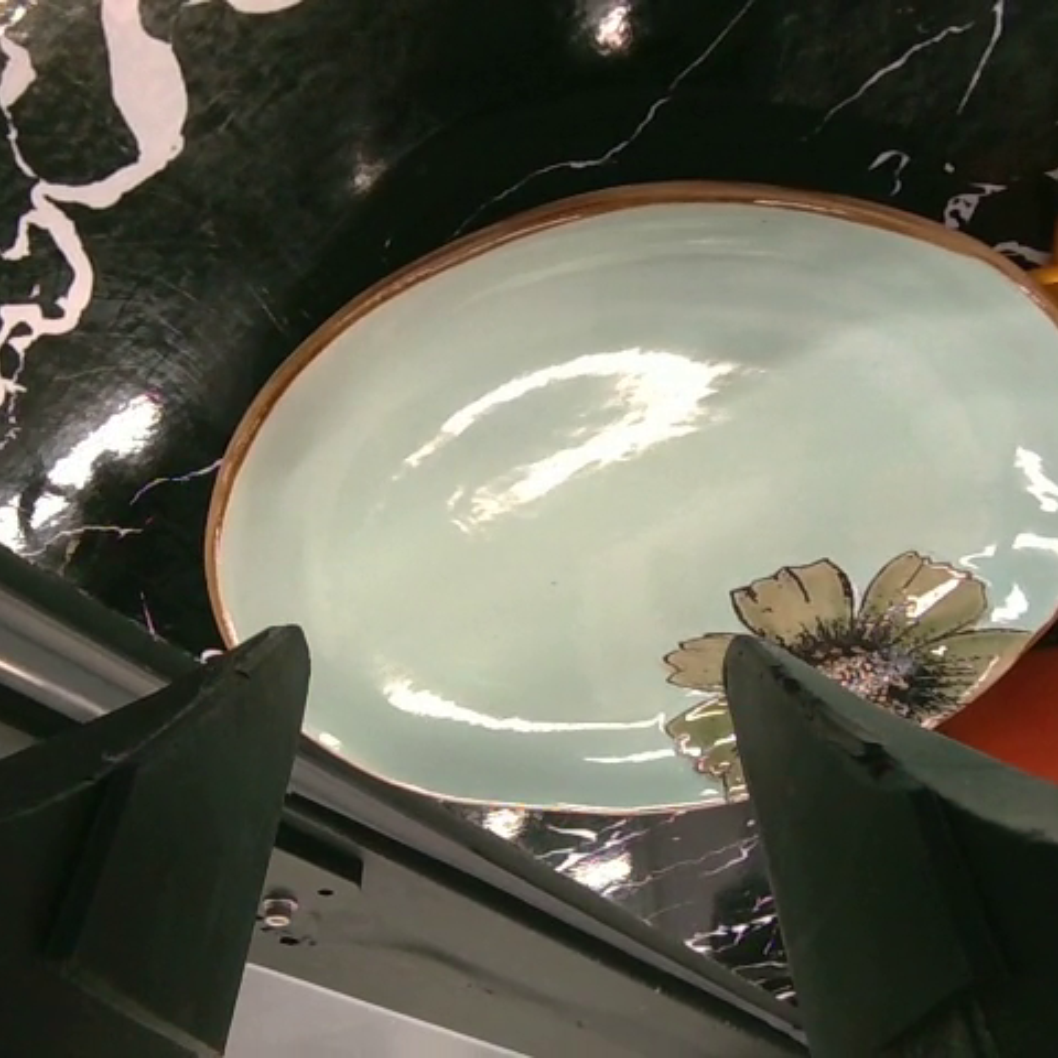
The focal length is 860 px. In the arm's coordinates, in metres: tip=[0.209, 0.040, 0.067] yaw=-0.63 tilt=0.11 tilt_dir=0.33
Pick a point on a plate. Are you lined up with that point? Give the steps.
Plate: pixel (660, 419)
Going straight down, the gripper lands at: (506, 464)
Gap right in the picture ≈ 0.032 m
Gap up in the picture ≈ 0.011 m
Picture right, in the arm's axes = (cos(yaw), sin(yaw)) = (cos(-0.63), sin(-0.63)) = (0.808, -0.589)
Picture up, in the arm's axes = (-sin(yaw), cos(yaw)) = (0.589, 0.808)
Move = gap right * picture right + gap up * picture up = 0.032 * (0.808, -0.589) + 0.011 * (0.589, 0.808) = (0.032, -0.010) m
Goal = tip + move = (0.209, 0.040) + (0.032, -0.010) = (0.241, 0.030) m
Distance to move = sqrt(0.032^2 + (-0.010)^2) = 0.034 m
Lined up (within 0.02 m)? 0.034 >= 0.02, so no
